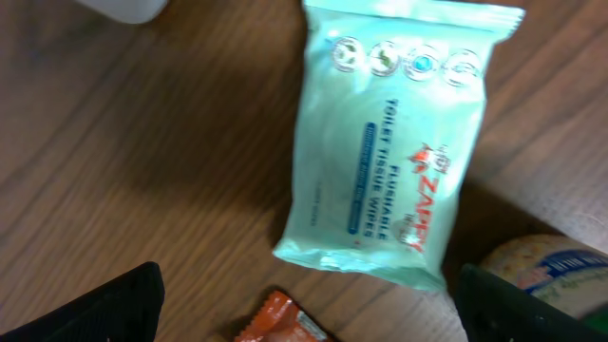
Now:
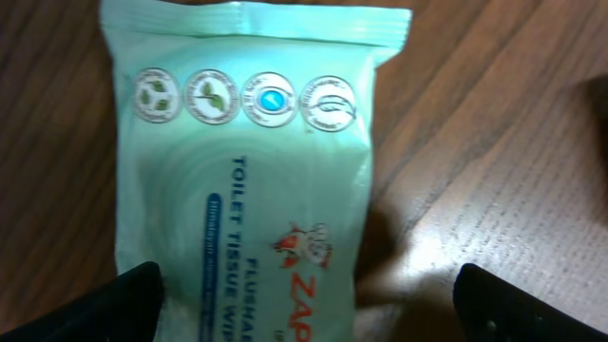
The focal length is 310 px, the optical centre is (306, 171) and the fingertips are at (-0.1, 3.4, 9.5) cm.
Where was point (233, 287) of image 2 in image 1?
[378, 185]
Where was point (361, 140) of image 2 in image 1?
[478, 93]
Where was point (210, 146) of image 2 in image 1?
[375, 90]
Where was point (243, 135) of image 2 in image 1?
[398, 85]
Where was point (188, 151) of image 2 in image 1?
[360, 92]
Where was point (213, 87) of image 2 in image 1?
[385, 52]
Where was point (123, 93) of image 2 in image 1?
[323, 50]
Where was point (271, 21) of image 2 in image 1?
[426, 10]
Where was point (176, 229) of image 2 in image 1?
[341, 144]
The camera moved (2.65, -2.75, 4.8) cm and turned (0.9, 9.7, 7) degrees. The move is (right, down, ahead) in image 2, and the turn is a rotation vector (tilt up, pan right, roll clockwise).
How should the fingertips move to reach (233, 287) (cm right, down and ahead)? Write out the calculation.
Match in image 1: (378, 185)
Lens distortion: small
Corrected for the turn = (378, 185) rotated by (-0.9, -9.7, -7) degrees = (326, 184)
Shift in y = 184 - 287 = -103 px
Pixels from centre = 184 - 171 = 13 px
Depth = (focal length × move down - pixels from centre × move ahead) / shift = (310 × (-2.75) - 13 × 4.8) / (-103) = (-852.5 - 62.4) / (-103) = -914.9 / (-103) = 8.9 cm
Right of the camera = (x - centre x) × depth / focal length = (233 - 306) × 8.9 / 310 = -2.1 cm
Down from the camera = (y - centre y) × depth / focal length = (287 - 171) × 8.9 / 310 = 3.3 cm
Offset = (right, down, depth) - fingertips = (-2.1, 3.3, 8.9) - (-0.1, 3.4, 9.5) = (-2.0, -0.1, -0.6) cm
Is that point where the fingertips would close? yes
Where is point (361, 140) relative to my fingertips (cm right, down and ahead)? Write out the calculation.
Match in image 1: (478, 93)
Lens distortion: small
Corrected for the turn = (478, 93) rotated by (-0.9, -9.7, -7) degrees = (405, 88)
Shift in y = 88 - 140 = -52 px
Pixels from centre = 88 - 171 = -83 px
Depth = (focal length × move down - pixels from centre × move ahead) / shift = (310 × (-2.75) - (-83) × 4.8) / (-52) = (-852.5 - (-398.4)) / (-52) = -454.1 / (-52) = 8.7 cm
Right of the camera = (x - centre x) × depth / focal length = (361 - 306) × 8.7 / 310 = 1.5 cm
Down from the camera = (y - centre y) × depth / focal length = (140 - 171) × 8.7 / 310 = -0.9 cm
Offset = (right, down, depth) - fingertips = (1.5, -0.9, 8.7) - (-0.1, 3.4, 9.5) = (1.6, -4.3, -0.8) cm
Is that point where the fingertips would close? no
